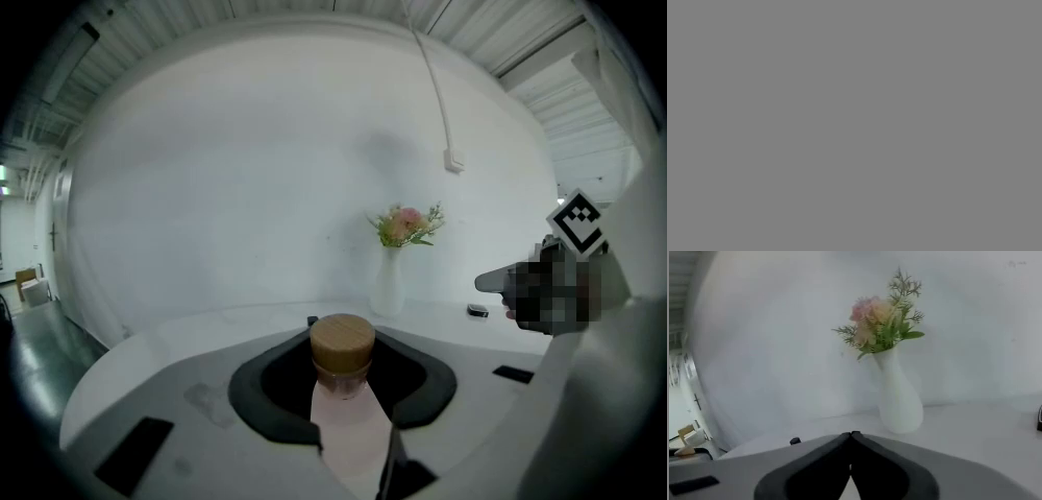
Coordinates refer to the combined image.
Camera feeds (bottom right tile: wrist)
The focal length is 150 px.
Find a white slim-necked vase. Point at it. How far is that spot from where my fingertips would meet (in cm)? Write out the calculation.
Where the fingertips would meet: pixel (843, 428), depth ~ 10.7 cm
White slim-necked vase: pixel (898, 395), depth ~ 30.7 cm
Ahead = object depth - fingertip depth = 30.7 - 10.7 = 20.0 cm
Right of the fingertips ~ 10.4 cm
Down from the fingertips ~ 2.7 cm
Total distance = sqrt(ahead**2 + right**2 + down**2) = sqrt(20.0**2 + 10.4**2 + 2.7**2) = 22.7 cm
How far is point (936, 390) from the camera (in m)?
0.383
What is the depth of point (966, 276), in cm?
29.4
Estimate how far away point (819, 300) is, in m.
0.488
